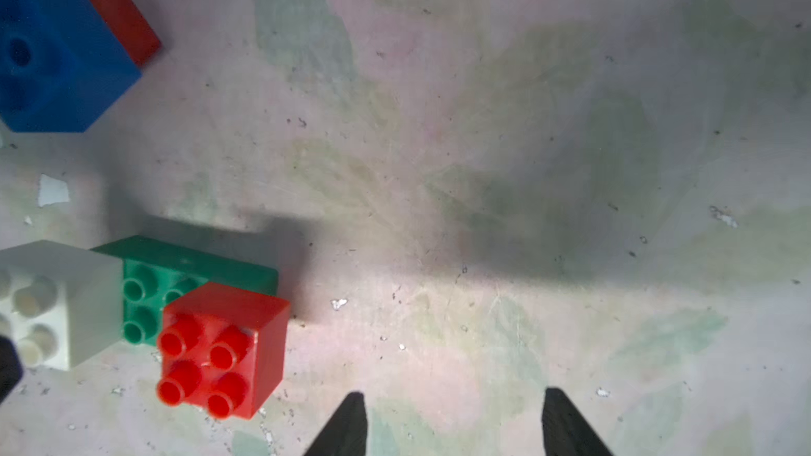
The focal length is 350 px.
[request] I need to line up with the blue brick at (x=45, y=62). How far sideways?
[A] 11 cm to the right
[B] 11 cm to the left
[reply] B
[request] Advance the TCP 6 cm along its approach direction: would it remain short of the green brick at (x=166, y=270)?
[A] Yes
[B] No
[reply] B
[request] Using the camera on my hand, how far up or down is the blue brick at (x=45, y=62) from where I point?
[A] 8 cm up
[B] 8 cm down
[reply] A
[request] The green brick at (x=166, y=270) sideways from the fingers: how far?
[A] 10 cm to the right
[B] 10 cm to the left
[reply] B
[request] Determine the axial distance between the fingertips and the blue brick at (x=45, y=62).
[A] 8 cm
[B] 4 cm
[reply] B
